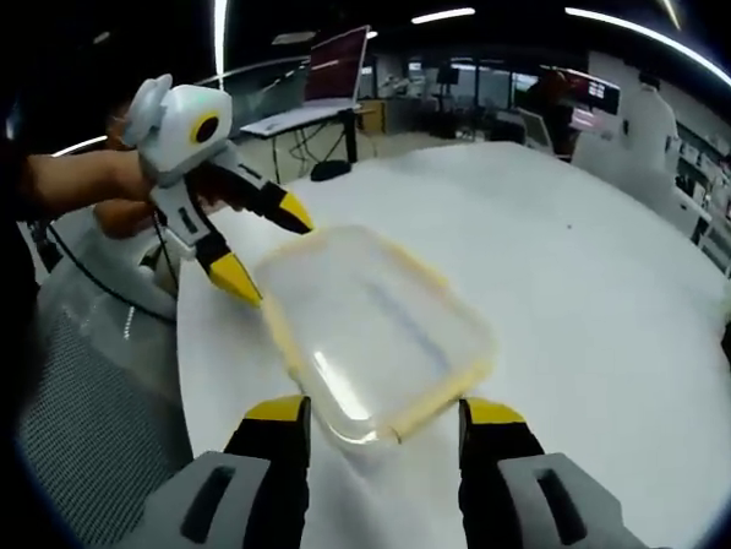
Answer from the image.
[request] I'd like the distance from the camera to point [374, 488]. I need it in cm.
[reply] About 12.8 cm.
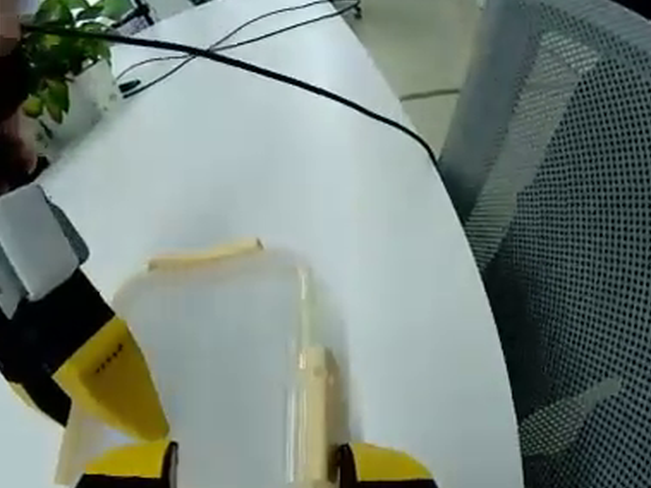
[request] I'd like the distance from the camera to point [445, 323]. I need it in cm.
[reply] About 20.4 cm.
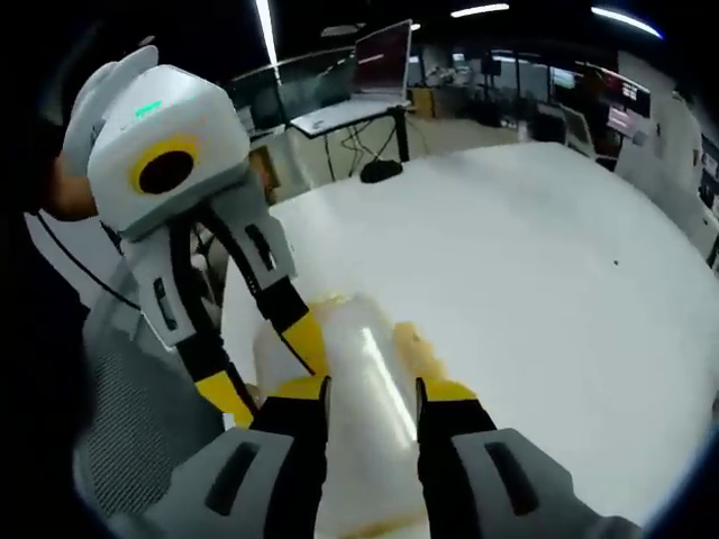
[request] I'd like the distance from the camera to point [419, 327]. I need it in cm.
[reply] About 23.7 cm.
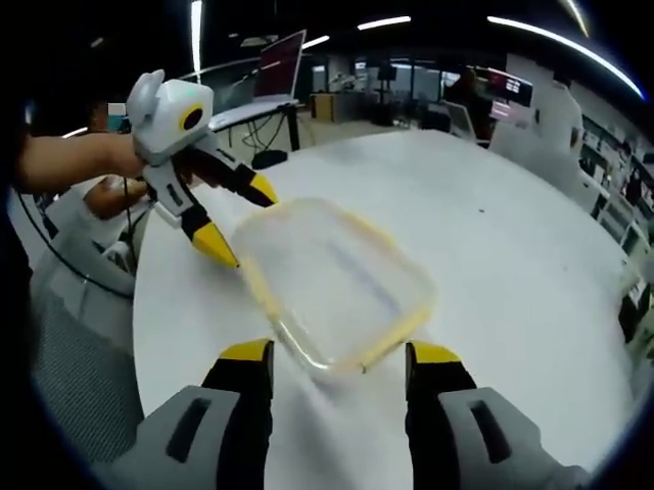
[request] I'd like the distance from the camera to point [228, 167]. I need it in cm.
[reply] About 20.0 cm.
